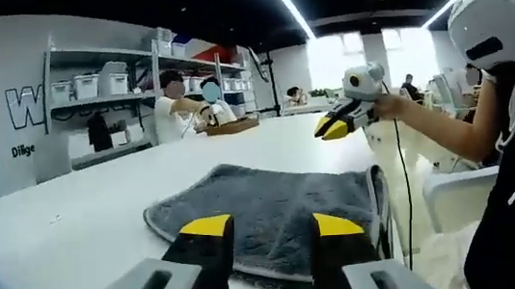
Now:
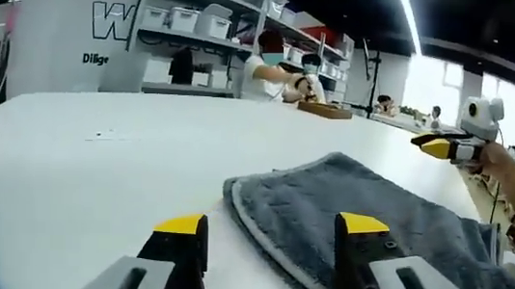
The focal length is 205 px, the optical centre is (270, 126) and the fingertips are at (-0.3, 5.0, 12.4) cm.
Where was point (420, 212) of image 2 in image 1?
[291, 185]
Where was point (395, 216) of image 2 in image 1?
[266, 195]
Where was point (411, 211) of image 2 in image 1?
[281, 187]
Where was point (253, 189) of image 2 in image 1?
[157, 210]
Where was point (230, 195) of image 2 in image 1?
[146, 219]
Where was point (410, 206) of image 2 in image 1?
[282, 183]
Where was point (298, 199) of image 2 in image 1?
[188, 209]
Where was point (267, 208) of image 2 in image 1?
[168, 219]
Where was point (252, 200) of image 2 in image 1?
[157, 217]
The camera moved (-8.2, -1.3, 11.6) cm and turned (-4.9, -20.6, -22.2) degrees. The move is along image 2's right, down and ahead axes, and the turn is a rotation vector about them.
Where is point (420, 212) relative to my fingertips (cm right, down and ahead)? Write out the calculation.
In image 1: (291, 185)
Lens distortion: too large to triangulate
Depth by eye ≈ 19.3 cm
Right of the camera ≈ 19.4 cm
Down from the camera ≈ 11.1 cm
Offset = (right, down, depth) - fingertips = (19.4, 11.1, 19.3) - (-0.3, 5.0, 12.4) = (19.7, 6.1, 6.9) cm
Between the fingers? no
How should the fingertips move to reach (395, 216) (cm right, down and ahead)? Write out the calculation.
In image 1: (266, 195)
Lens distortion: too large to triangulate
Depth by eye ≈ 18.8 cm
Right of the camera ≈ 14.6 cm
Down from the camera ≈ 10.4 cm
Offset = (right, down, depth) - fingertips = (14.6, 10.4, 18.8) - (-0.3, 5.0, 12.4) = (14.9, 5.4, 6.4) cm
Between the fingers? no
